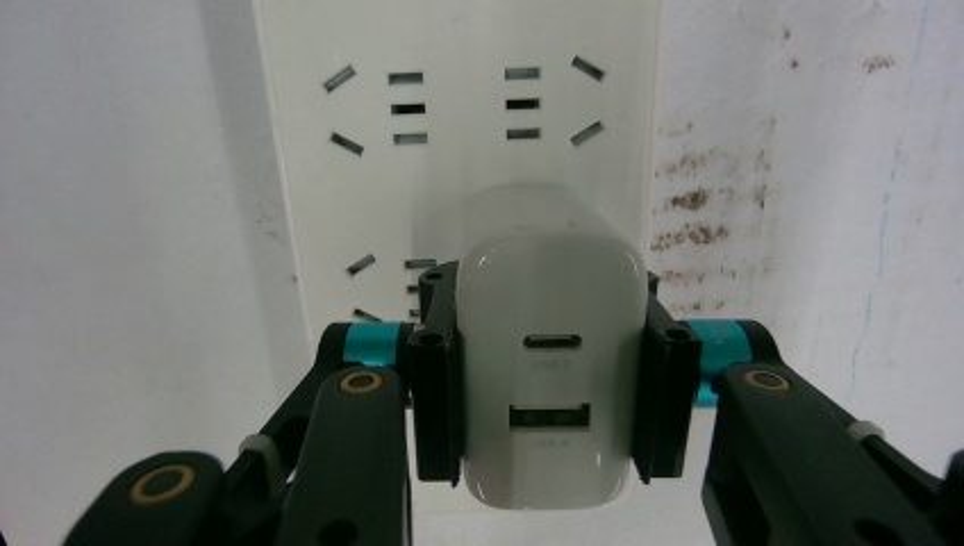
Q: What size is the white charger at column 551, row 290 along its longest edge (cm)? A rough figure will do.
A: 7 cm
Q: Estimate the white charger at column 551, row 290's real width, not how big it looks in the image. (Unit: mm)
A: 29 mm
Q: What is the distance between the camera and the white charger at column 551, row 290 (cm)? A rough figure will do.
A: 8 cm
